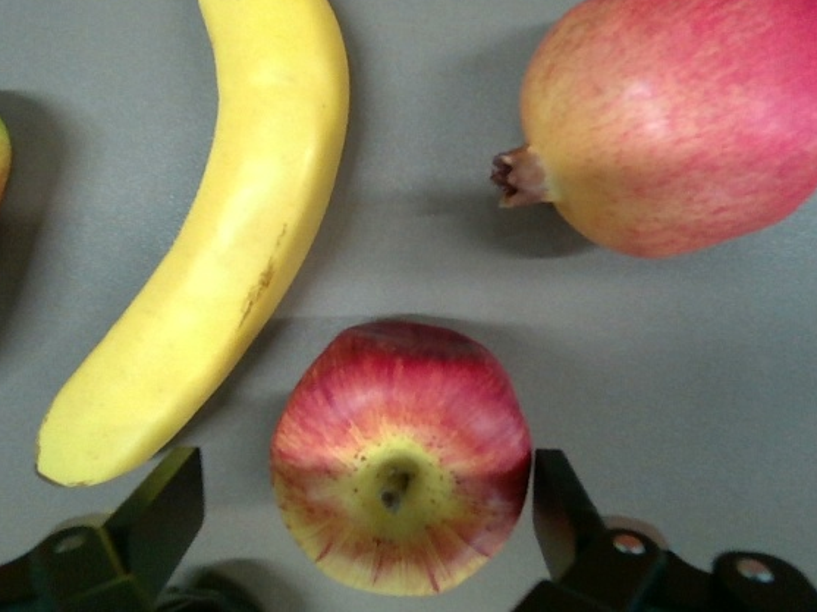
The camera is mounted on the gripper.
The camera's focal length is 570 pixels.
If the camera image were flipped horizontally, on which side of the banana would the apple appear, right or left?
left
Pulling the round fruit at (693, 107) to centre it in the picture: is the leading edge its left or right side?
left
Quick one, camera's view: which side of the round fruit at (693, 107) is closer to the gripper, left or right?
left
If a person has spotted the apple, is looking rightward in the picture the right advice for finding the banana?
no
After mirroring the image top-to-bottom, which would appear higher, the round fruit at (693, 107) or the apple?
the apple
